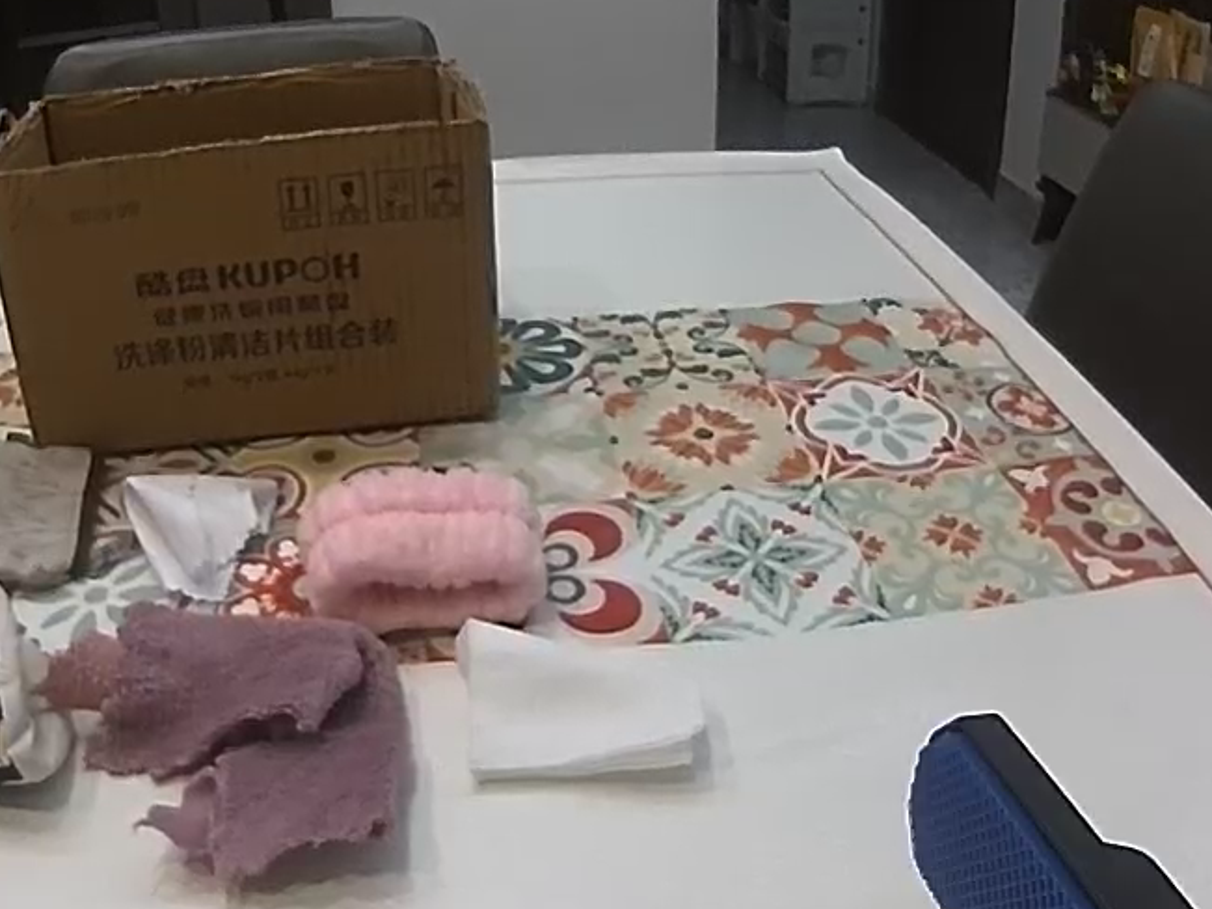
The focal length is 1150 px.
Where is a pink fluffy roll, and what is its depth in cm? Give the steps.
Location: (421, 554)
Endpoints: (300, 555), (542, 543)
Size in pixels = √((542 - 300)² + (555 - 543)²) = 242 px
Physical size ≈ 8.9 cm
Depth = focal length · physical size / size in pixels = 1150 · 8.9 / 242 = 42.3 cm
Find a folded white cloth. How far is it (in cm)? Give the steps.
Location: (585, 721)
Endpoints: (467, 704), (700, 698)
Size in pixels = √((700 - 467)² + (704 - 698)²) = 233 px
Physical size ≈ 7.8 cm
Depth = focal length · physical size / size in pixels = 1150 · 7.8 / 233 = 38.5 cm
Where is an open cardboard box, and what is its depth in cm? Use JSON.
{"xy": [244, 265], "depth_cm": 51.0}
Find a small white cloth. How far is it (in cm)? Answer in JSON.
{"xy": [198, 535], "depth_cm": 46.0}
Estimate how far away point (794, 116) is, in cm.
361.6
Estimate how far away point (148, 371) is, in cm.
53.1
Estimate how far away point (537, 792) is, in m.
0.359
